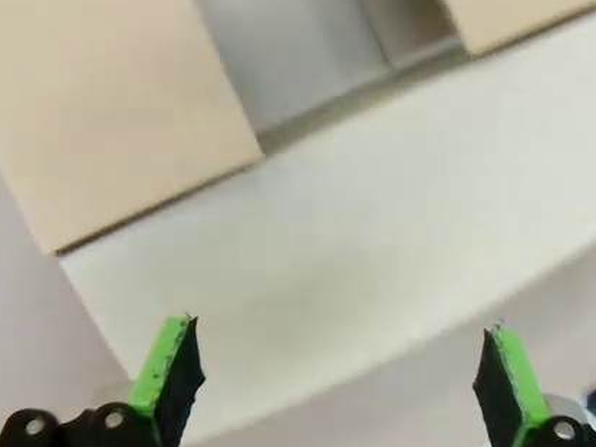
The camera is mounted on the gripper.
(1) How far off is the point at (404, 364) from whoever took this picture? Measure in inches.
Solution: 16 in.
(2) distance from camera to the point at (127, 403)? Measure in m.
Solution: 0.11 m.
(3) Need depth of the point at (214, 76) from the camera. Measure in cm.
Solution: 22 cm.
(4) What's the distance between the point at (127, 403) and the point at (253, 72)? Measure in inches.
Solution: 11 in.
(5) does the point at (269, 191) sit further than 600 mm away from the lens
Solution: No.
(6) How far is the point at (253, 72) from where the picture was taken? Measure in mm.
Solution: 337 mm.
